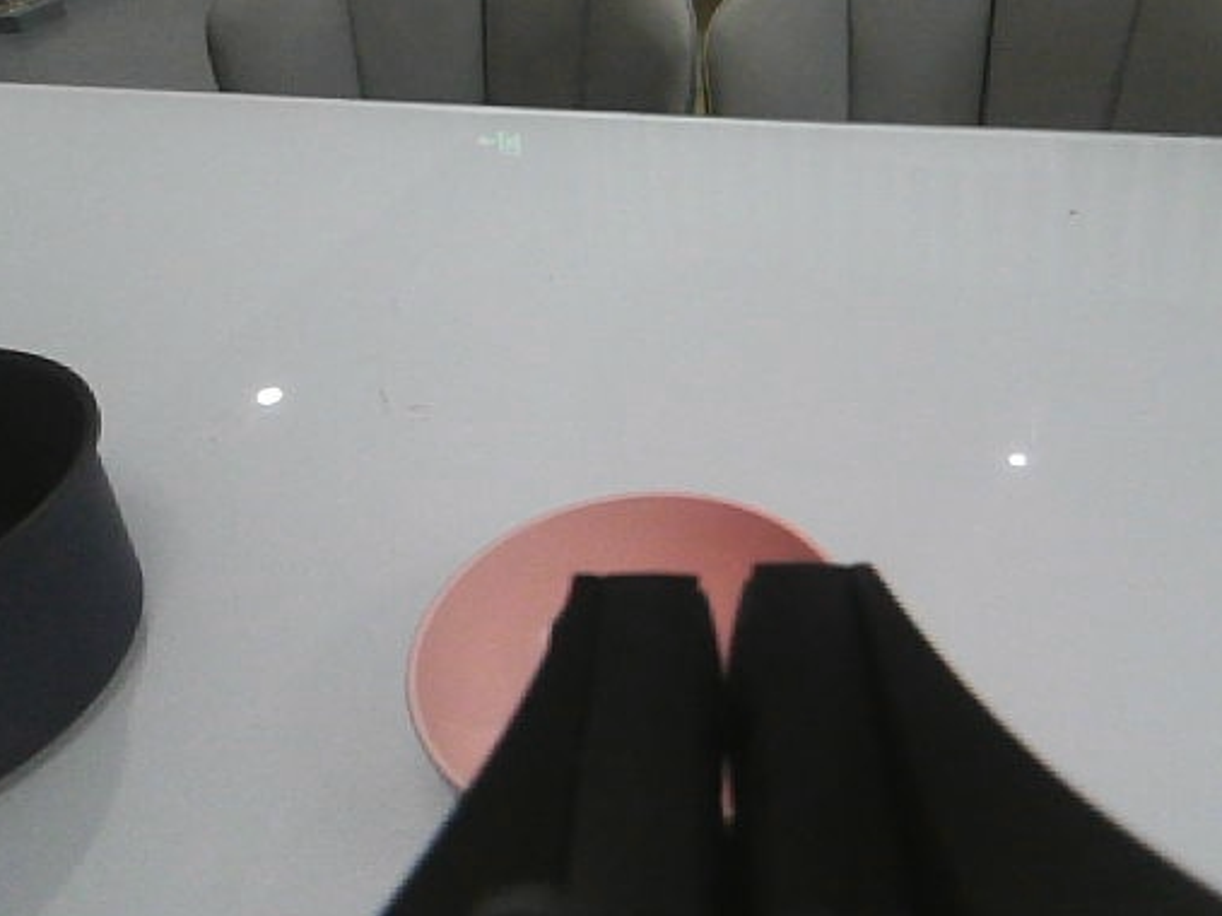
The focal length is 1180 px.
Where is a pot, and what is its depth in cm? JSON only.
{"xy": [20, 582], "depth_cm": 37.2}
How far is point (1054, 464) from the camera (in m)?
0.512
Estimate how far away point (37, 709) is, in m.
0.392
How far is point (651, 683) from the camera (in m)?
0.091
